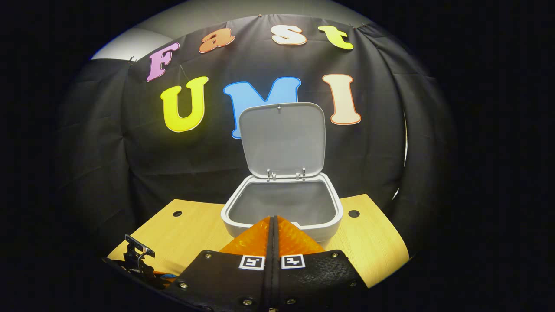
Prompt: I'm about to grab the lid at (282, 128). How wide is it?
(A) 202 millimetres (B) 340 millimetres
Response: A

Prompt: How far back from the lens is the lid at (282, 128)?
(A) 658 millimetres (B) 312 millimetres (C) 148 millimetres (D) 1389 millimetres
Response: B

